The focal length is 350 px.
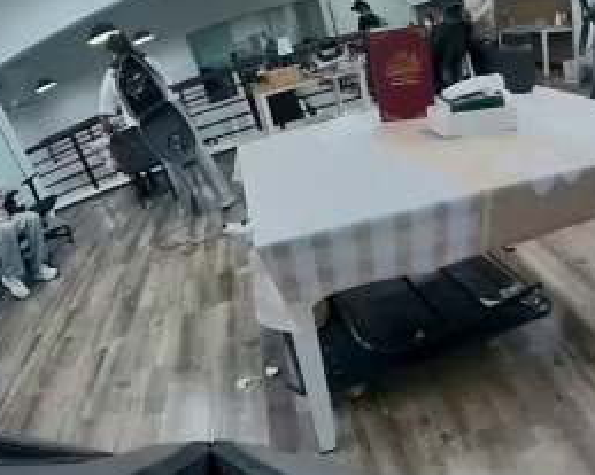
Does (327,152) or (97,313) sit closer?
(327,152)

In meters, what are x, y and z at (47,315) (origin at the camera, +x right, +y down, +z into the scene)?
(-1.696, 0.517, 1.928)

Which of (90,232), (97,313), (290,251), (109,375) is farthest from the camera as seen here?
(90,232)

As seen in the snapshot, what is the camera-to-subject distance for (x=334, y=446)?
37.92 inches

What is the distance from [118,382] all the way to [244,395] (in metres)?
0.632

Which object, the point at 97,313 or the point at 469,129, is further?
the point at 97,313

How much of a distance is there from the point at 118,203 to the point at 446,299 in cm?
365.5

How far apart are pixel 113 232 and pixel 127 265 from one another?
2.719 feet

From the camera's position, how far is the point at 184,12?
4208 mm

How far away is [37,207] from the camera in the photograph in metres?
2.803

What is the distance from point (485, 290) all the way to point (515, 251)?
0.629 m

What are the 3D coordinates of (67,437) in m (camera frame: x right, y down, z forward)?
(-0.928, 0.834, 1.087)

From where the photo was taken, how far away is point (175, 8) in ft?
13.605

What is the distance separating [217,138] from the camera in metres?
4.396

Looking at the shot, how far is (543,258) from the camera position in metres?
1.585

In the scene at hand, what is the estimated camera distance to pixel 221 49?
14.719 feet

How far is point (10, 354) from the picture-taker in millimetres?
1606

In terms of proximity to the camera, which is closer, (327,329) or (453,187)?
(453,187)

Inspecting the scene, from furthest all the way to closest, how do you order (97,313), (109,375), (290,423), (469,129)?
(97,313), (109,375), (290,423), (469,129)

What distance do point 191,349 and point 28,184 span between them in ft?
10.006

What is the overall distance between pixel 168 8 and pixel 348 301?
189.17 inches

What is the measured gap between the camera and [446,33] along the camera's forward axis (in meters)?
2.921

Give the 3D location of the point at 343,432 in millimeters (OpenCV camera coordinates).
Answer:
(168, 618, 1025)
